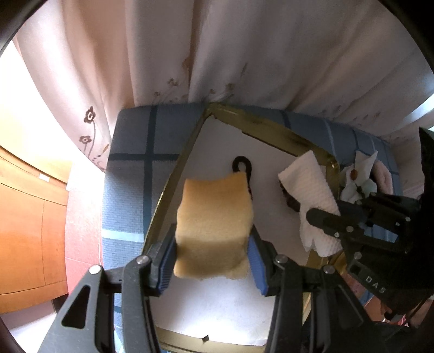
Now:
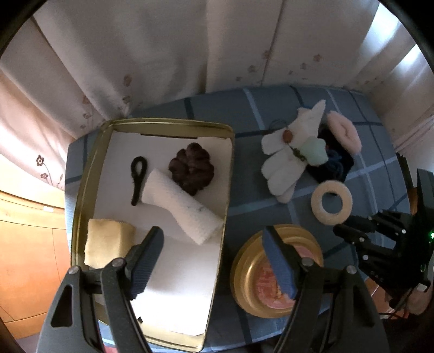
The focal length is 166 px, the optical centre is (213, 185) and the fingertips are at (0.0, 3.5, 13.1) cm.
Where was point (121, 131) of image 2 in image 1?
[219, 119]
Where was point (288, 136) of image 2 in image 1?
[355, 174]
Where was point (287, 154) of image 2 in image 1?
[353, 189]
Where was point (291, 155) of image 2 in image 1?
[355, 191]
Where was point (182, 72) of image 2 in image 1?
[286, 86]
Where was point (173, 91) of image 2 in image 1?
[270, 98]
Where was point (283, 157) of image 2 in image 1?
[350, 190]
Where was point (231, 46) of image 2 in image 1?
[340, 87]
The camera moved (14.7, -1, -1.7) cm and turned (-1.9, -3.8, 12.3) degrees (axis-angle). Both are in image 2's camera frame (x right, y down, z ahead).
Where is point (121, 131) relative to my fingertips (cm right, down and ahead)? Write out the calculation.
Same point in image 1: (219, 119)
Lens distortion: too large to triangulate
Estimated depth ≈ 22.4 cm
Right of the camera ≈ -14.6 cm
Down from the camera ≈ -8.6 cm
Offset = (right, down, depth) − fingertips = (-14.6, -8.6, 22.4) − (0.0, 3.5, 13.1) = (-14.6, -12.1, 9.3) cm
Would closing now pinch that exact spot? no
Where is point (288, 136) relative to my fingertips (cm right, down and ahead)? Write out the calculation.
Same point in image 1: (355, 174)
Lens distortion: too large to triangulate
Estimated depth ≈ 21.5 cm
Right of the camera ≈ 11.0 cm
Down from the camera ≈ -7.2 cm
Offset = (right, down, depth) − fingertips = (11.0, -7.2, 21.5) − (0.0, 3.5, 13.1) = (11.0, -10.7, 8.4) cm
Would closing now pinch that exact spot? no
